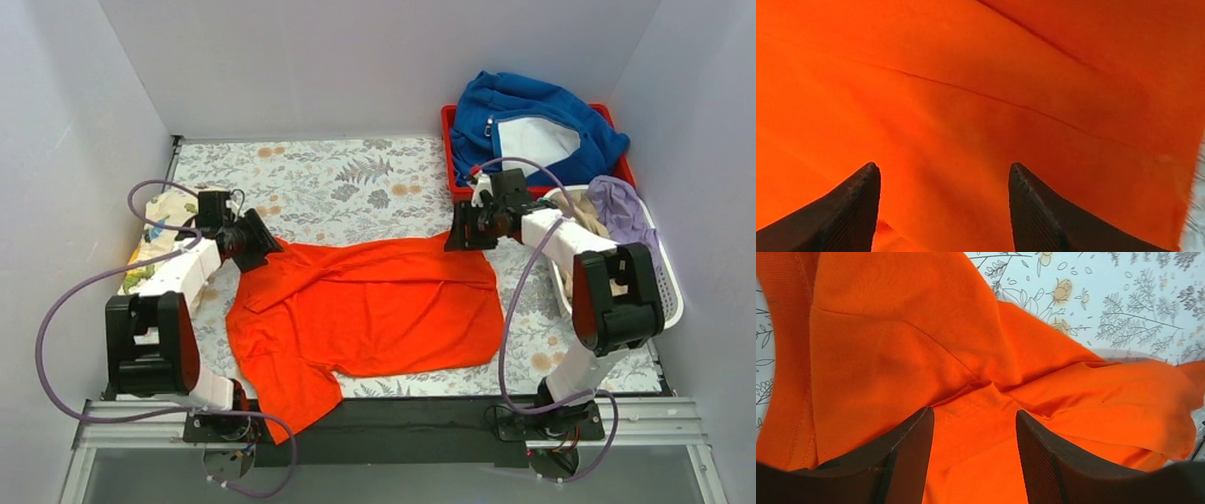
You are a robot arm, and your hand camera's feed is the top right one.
I need to line up with the orange cloth at pixel (926, 48). How far sideways (cm)?
Answer: left: 0.8 cm
if the hand moves 11 cm straight ahead, does it still fall short of the orange cloth at pixel (926, 48)
Yes or no?
Answer: no
